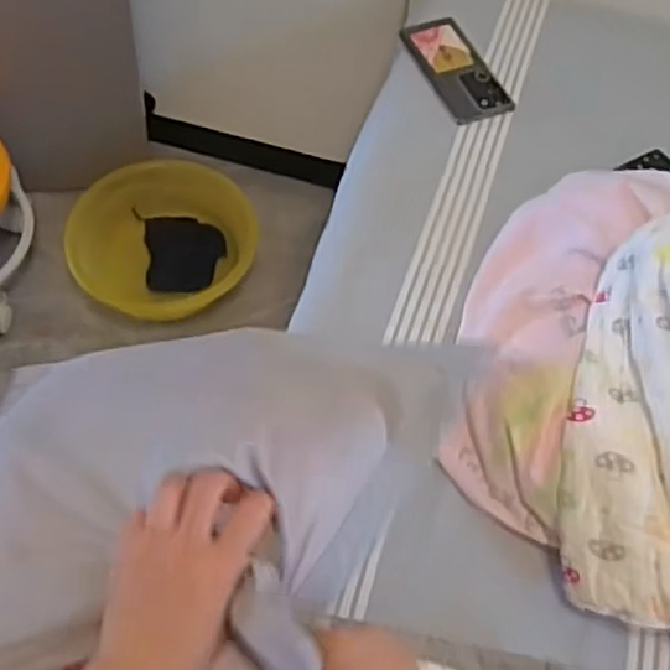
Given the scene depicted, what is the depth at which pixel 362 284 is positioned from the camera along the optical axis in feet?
2.656

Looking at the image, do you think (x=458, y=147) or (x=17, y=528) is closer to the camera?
(x=17, y=528)

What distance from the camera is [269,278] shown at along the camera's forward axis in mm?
1312

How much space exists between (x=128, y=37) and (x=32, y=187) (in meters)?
0.283

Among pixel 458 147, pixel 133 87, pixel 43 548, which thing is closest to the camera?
pixel 43 548

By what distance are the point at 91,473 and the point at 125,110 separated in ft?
2.719

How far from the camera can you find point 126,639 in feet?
1.549

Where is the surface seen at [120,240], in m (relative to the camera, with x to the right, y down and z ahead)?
(-0.346, -0.152, 1.322)

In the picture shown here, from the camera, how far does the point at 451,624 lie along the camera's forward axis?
65.3cm

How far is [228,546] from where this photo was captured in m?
0.498

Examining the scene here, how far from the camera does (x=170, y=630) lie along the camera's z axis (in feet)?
1.559

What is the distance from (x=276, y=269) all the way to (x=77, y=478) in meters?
0.777

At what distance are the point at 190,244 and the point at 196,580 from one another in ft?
2.979

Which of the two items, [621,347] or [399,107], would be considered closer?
[621,347]

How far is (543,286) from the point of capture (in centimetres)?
73.6

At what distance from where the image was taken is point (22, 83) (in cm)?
117.5

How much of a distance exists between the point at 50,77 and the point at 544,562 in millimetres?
947

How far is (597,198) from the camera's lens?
80.9 cm

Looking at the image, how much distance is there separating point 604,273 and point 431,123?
287mm

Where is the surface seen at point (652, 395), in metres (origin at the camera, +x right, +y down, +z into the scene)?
(0.232, 0.042, 0.648)

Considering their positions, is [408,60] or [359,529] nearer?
[359,529]

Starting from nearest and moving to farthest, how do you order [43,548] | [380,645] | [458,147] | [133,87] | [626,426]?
[380,645] → [43,548] → [626,426] → [458,147] → [133,87]

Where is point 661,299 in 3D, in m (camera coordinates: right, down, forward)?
(0.243, -0.029, 0.650)
